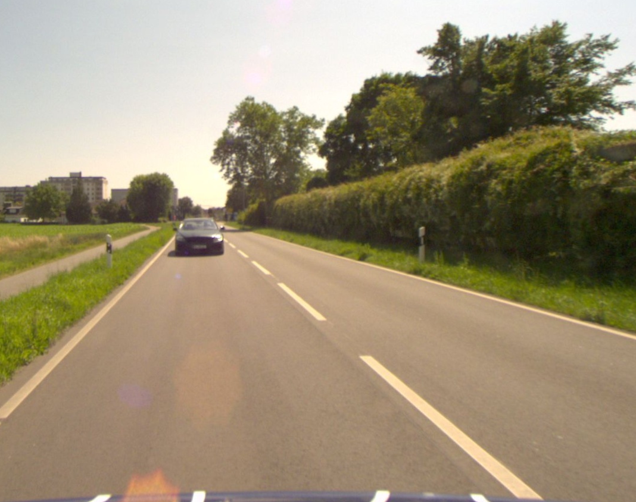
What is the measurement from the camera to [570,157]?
1242 cm

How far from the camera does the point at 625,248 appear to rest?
10.9 metres

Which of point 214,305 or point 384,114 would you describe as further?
point 384,114

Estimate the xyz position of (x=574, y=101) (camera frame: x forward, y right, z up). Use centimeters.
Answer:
(2497, 1008, 624)

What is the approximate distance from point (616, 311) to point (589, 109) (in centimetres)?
2055

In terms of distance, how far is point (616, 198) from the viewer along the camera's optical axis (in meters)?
10.7

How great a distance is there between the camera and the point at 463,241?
16.6 m

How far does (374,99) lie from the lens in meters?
42.2

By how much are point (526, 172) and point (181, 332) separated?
894 centimetres

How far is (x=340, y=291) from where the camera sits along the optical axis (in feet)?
38.6

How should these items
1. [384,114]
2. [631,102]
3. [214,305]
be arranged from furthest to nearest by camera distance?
[384,114] → [631,102] → [214,305]

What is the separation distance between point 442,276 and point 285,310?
5.05 meters

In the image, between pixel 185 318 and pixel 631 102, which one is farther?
pixel 631 102

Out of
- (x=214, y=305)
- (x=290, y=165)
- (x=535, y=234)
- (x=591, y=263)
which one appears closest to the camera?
(x=214, y=305)

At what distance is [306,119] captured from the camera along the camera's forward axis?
59683 mm

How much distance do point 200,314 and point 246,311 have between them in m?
0.81

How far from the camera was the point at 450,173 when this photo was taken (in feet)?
56.8

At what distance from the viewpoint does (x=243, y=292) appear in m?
11.3

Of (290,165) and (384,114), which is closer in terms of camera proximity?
(384,114)

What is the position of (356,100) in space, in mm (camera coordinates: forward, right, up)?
(42431, 2399, 11513)

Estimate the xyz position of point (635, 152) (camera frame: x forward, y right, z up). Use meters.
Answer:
(10.91, 5.31, 1.77)

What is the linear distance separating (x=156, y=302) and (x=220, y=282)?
2988 mm

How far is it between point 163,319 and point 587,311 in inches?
250
